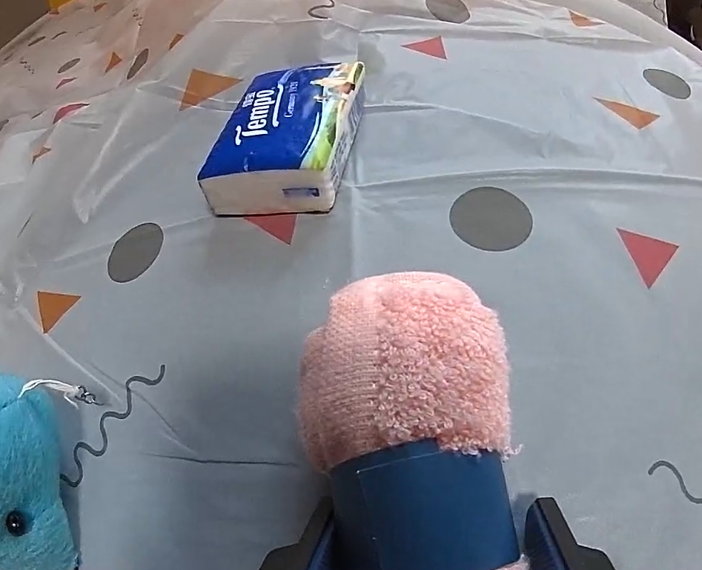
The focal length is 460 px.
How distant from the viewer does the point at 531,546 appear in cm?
8.8

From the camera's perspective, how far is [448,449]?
0.293ft

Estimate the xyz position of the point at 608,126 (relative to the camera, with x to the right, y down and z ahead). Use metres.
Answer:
(0.119, -0.085, 0.188)

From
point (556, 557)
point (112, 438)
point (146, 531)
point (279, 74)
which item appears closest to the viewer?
point (556, 557)

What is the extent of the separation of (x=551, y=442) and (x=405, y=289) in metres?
0.06

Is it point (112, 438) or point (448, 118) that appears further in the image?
point (448, 118)

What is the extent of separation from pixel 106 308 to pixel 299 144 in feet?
0.34

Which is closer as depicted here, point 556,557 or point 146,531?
point 556,557

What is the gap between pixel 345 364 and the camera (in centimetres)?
10.3

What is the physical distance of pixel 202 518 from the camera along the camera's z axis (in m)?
0.12

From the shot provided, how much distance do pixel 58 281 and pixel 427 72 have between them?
0.21 metres

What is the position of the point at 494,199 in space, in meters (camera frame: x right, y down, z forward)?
(0.054, -0.035, 0.169)

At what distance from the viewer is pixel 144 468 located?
0.445 ft

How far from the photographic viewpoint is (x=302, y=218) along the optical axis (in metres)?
0.18

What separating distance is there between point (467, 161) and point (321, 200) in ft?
0.20

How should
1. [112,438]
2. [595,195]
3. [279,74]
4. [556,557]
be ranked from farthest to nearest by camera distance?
[279,74], [595,195], [112,438], [556,557]

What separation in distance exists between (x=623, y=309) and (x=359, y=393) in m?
0.10

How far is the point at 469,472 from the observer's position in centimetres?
8.8

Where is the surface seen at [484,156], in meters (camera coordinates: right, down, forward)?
(0.054, -0.056, 0.183)

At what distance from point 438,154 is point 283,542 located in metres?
0.16

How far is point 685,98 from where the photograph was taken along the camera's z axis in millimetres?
199

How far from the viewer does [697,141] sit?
17.8 cm
